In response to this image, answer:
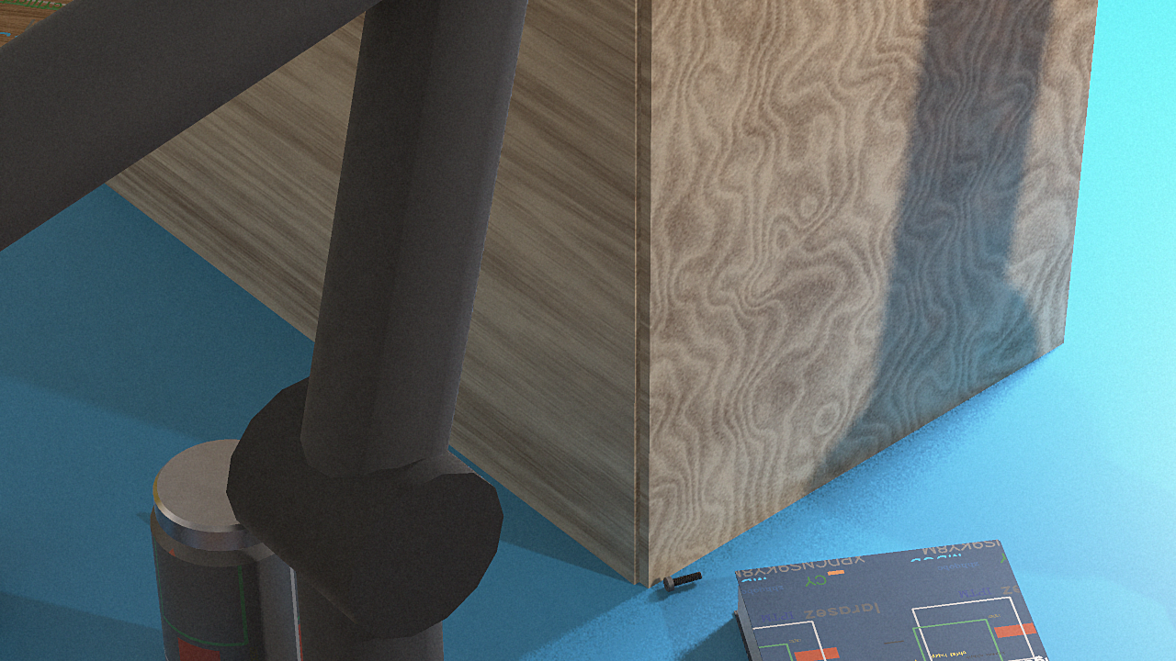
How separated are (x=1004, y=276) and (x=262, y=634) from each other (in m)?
0.46

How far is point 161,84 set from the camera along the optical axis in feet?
3.99

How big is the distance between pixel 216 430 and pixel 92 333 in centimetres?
11.2

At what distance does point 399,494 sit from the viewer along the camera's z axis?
1361 millimetres

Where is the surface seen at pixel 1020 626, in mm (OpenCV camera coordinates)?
(206, 141, 1595)

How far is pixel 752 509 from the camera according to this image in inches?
66.44

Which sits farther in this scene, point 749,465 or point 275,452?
point 749,465

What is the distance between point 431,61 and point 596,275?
304 mm

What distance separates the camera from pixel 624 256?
154.5 centimetres

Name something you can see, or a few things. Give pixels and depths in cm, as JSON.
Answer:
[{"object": "bolt", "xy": [680, 580], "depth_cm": 165.5}]

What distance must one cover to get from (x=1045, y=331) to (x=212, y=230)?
0.46 m

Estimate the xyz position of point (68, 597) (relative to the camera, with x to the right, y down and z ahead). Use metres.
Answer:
(-0.257, 0.132, 1.656)

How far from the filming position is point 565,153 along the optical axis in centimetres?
154.7

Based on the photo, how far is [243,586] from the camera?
1.50 metres

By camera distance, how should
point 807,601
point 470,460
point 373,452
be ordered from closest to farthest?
point 373,452 → point 807,601 → point 470,460

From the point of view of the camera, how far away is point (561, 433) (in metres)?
1.65

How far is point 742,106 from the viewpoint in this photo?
1.53 metres

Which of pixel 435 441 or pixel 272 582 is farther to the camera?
pixel 272 582
